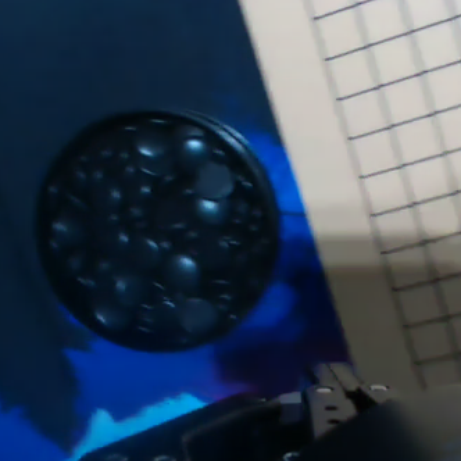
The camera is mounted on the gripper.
**Give your best guess for how wide the round black bowl at [160, 210] is. Use centimeters. Format: JSON**
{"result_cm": 12.9}

**Can you tell how far the round black bowl at [160, 210] is from the camera, in centimeters? Format: JSON**
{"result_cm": 33.3}

